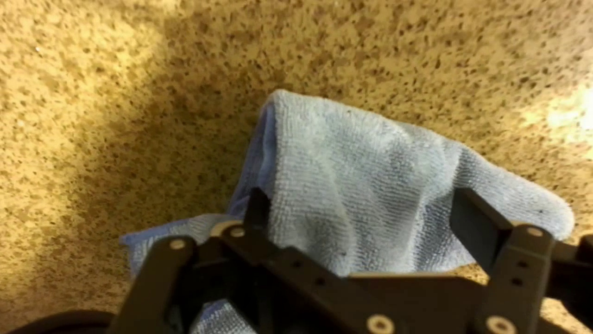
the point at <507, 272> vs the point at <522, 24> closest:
the point at <507, 272>
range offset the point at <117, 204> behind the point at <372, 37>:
2.7in
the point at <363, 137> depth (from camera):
6.5in
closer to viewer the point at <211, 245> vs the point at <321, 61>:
the point at <211, 245>
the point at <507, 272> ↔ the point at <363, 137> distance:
3.6in
